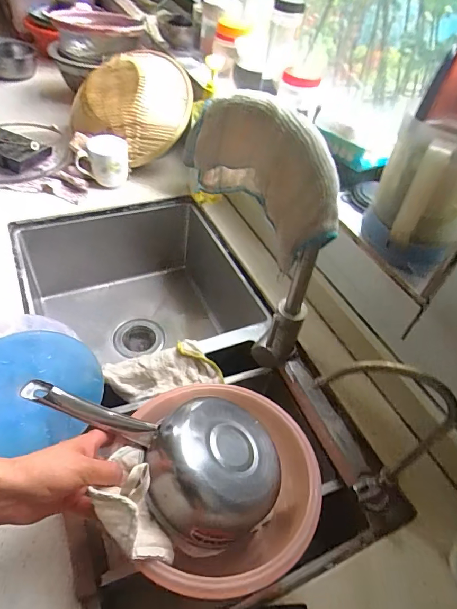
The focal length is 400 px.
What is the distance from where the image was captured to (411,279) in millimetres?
528

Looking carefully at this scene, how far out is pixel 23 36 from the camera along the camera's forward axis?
1252mm

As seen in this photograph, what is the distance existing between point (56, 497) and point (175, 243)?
620 mm

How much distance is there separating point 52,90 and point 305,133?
0.950 metres

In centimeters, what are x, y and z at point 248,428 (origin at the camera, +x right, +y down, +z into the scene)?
(2.3, 14.2, 45.8)

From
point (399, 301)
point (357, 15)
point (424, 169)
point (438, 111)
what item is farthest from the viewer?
point (357, 15)

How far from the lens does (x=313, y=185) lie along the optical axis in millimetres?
435

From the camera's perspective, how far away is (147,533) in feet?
1.233

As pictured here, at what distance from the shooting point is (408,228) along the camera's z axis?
1.607ft

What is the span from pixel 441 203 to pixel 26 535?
586 millimetres

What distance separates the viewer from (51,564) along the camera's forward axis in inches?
15.99

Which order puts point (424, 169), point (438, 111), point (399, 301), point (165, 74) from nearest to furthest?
point (424, 169) < point (438, 111) < point (399, 301) < point (165, 74)

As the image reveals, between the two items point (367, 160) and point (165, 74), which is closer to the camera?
point (367, 160)

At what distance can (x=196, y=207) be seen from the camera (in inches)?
33.20

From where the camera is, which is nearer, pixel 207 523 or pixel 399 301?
pixel 207 523

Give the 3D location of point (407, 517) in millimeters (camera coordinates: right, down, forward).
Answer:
(214, 255, 486)

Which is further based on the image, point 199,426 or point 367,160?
point 367,160

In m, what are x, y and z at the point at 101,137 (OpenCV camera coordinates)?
(-0.256, -0.337, 0.813)

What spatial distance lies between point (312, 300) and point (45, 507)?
0.477m

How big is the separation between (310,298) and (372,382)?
0.537 feet

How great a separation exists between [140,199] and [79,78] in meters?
0.409

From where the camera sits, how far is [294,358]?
0.636 m

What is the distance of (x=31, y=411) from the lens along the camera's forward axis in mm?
508
